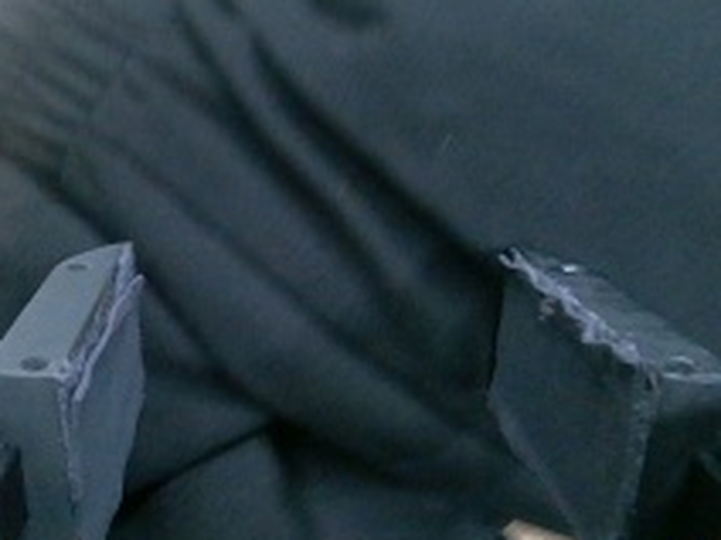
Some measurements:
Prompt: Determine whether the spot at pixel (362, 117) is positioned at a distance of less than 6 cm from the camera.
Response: no

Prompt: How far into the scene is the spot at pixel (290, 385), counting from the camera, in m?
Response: 0.134 m

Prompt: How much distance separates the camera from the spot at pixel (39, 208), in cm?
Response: 13.4 cm

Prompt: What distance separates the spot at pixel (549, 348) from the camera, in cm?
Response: 9.6 cm

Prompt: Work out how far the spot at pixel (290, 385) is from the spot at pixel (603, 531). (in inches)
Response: 2.6 in

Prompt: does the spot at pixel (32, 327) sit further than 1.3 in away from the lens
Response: yes

